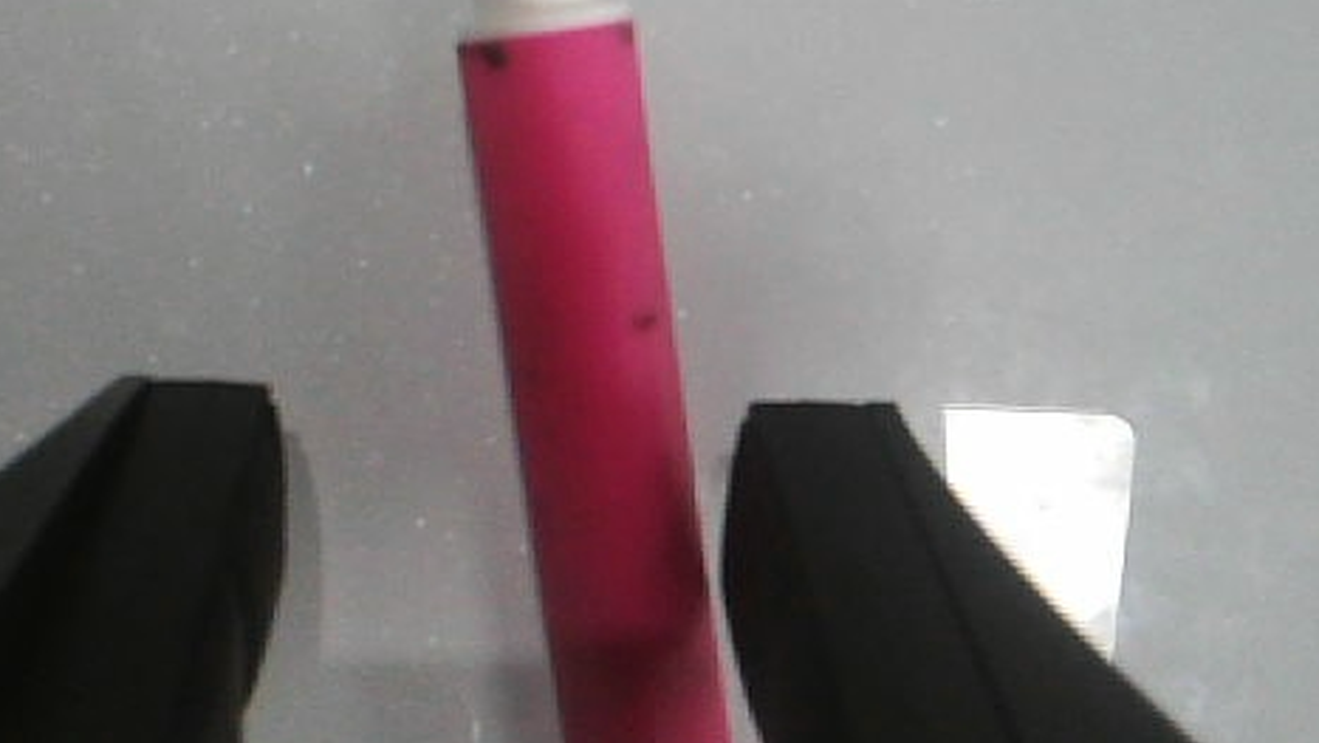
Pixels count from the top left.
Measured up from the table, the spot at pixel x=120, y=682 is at 5.2 cm.
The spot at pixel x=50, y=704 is 5.3 cm above the table.
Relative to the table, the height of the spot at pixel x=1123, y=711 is 5.9 cm.
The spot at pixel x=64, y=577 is 4.3 cm above the table.
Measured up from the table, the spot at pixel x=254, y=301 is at 0.0 cm.
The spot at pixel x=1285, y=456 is 0.0 cm above the table.
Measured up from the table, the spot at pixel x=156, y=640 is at 4.8 cm.
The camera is 13.0 cm above the table.
